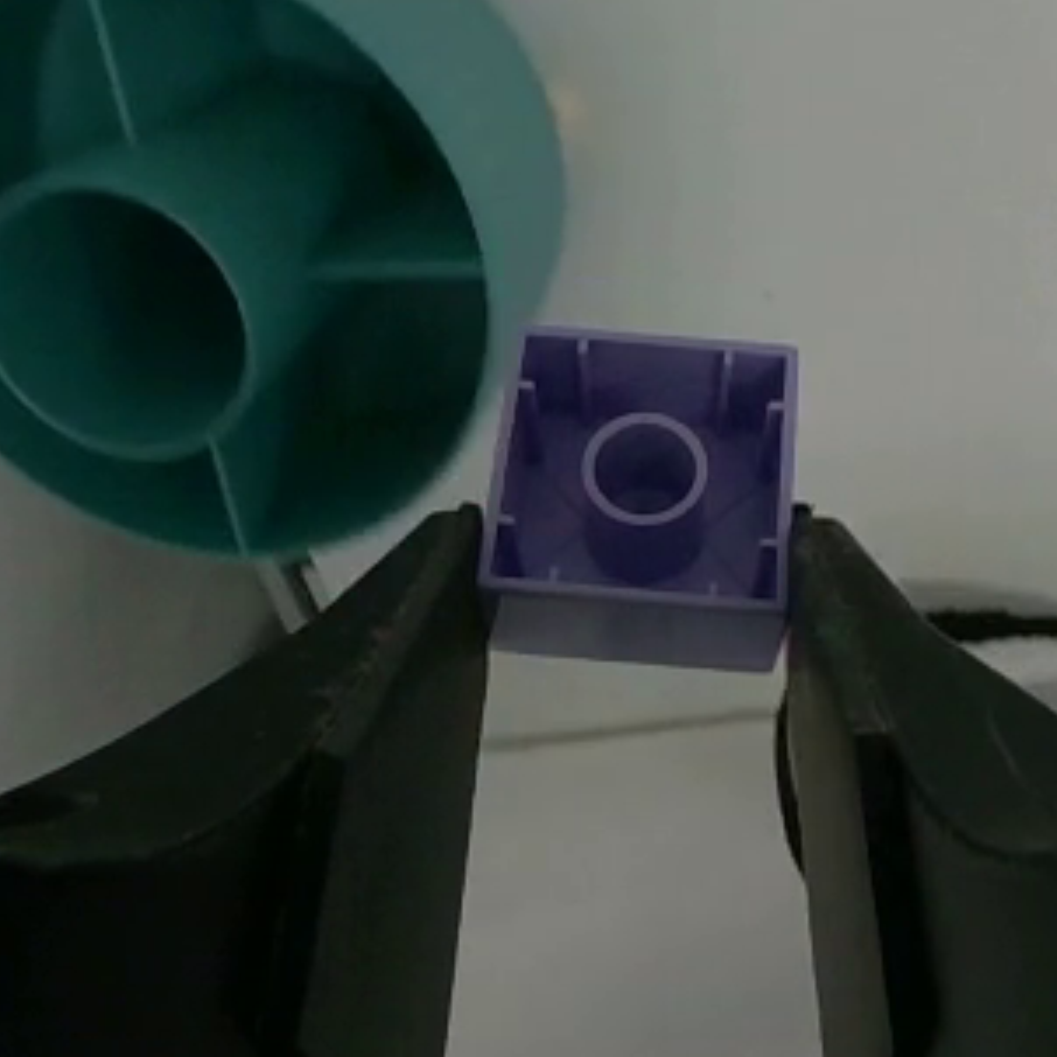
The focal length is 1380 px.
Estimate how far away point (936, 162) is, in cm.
35.5
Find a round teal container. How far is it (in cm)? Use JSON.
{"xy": [215, 155], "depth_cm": 28.6}
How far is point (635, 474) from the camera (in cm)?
14.8
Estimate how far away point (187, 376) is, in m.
0.316
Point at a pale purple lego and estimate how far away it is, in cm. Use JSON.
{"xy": [642, 481], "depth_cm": 14.9}
